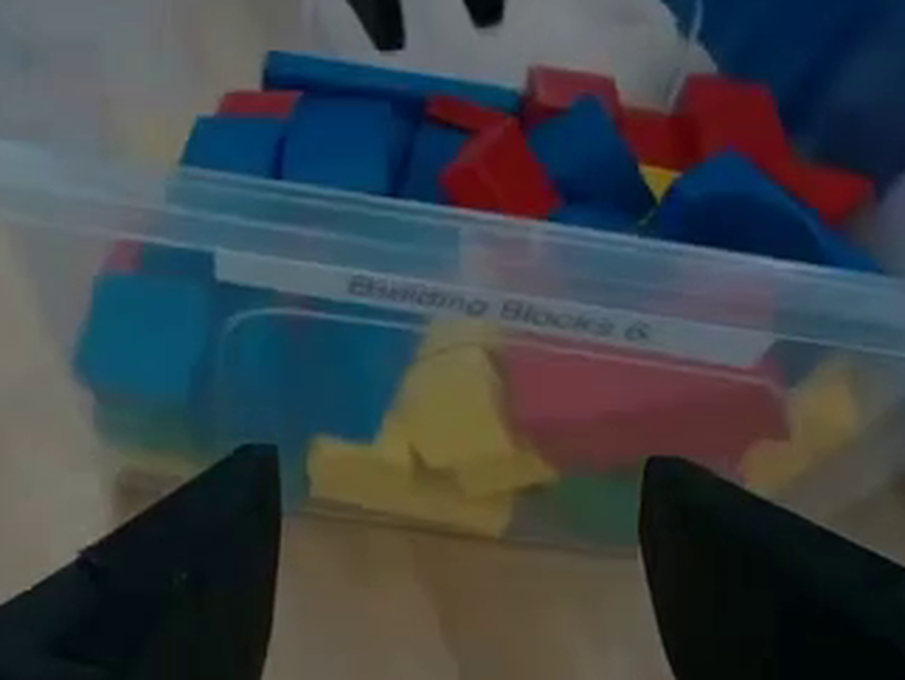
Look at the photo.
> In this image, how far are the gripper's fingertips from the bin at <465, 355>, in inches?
approx. 3.6 inches
